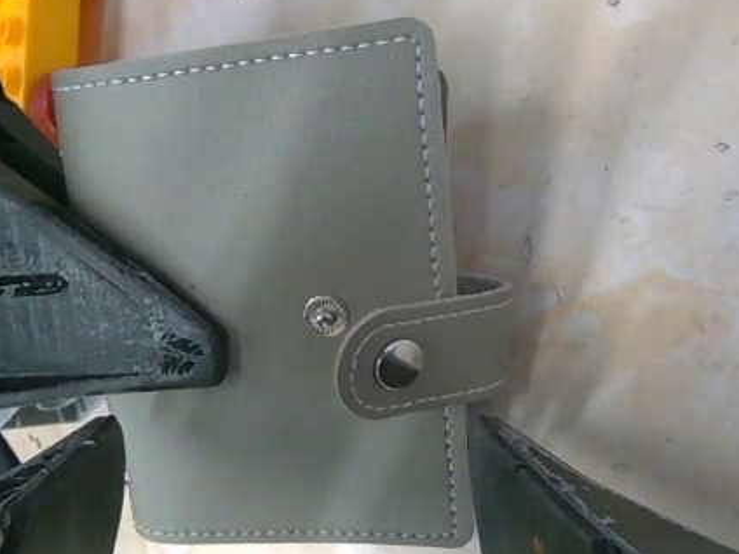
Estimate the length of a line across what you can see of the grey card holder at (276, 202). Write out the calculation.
Real size: about 9.8 cm
Edges: (242, 44), (301, 540)
Size in pixels = sqrt((301 - 242)^2 + (540 - 44)^2) = 499 px
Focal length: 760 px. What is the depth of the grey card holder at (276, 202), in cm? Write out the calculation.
Depth = focal length * real size / size in pixels = 760 * 9.8 / 499 = 14.9 cm
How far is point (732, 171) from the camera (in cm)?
13.0
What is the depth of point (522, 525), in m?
0.113
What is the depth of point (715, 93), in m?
0.132
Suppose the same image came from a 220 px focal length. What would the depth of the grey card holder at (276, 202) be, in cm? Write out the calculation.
Depth = focal length * real size / size in pixels = 220 * 9.8 / 499 = 4.3 cm
